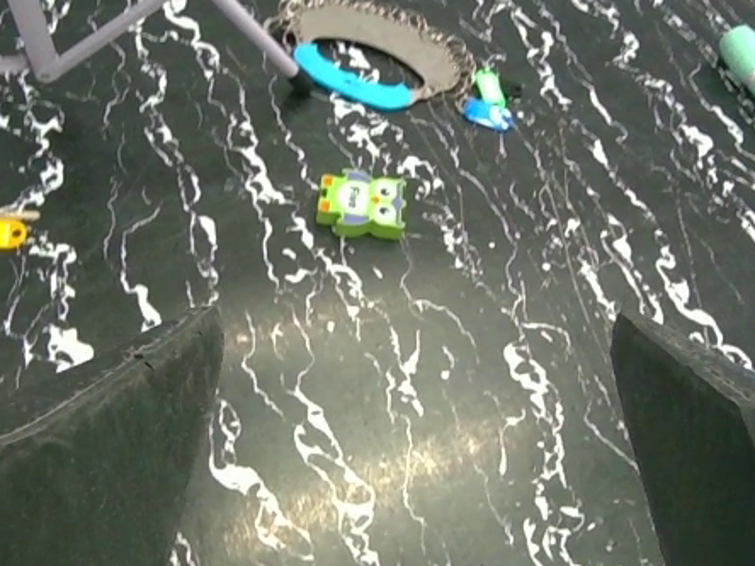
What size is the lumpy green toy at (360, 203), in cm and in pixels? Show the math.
Physical size ≈ 6.8 cm
Endpoints: (319, 202), (404, 206)
Apparent size = sqrt((404 - 319)^2 + (206 - 202)^2) = 85 px
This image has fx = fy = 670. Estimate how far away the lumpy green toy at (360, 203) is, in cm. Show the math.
Distance = focal length * physical size / apparent size = 670 * 6.8 / 85 = 53.6 cm
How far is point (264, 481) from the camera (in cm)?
41.9
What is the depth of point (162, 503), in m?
0.116
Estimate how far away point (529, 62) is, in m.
0.702
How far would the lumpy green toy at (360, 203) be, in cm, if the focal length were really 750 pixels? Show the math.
Distance = focal length * physical size / apparent size = 750 * 6.8 / 85 = 60.0 cm
